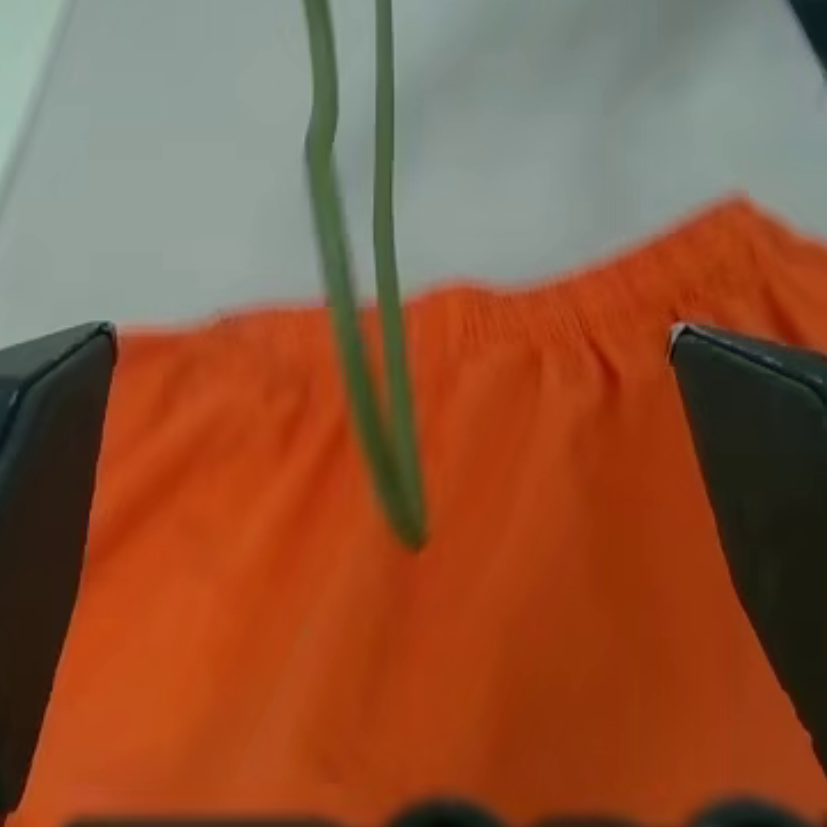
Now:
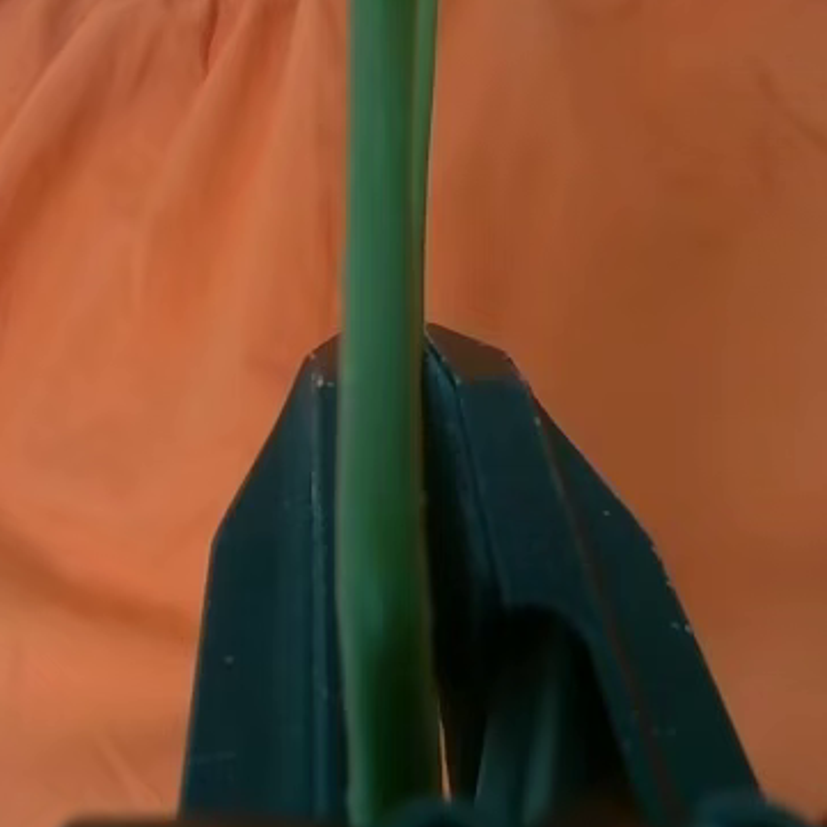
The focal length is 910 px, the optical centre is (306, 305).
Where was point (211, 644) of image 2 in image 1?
on the gripper
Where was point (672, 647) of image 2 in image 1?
on the gripper
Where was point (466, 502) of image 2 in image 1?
on the gripper
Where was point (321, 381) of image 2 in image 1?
on the gripper
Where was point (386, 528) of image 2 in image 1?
on the gripper
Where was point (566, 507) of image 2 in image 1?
on the gripper
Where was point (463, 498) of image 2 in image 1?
on the gripper
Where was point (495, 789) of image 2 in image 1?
on the gripper
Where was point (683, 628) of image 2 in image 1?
on the gripper
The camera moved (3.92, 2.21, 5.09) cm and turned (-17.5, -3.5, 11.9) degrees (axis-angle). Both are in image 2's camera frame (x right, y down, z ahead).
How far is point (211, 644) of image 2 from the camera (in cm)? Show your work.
In image 1: it moves with the camera, so can't triangulate
Depth ≈ 6.1 cm
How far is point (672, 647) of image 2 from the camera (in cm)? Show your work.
In image 1: it moves with the camera, so can't triangulate
Depth ≈ 6.0 cm
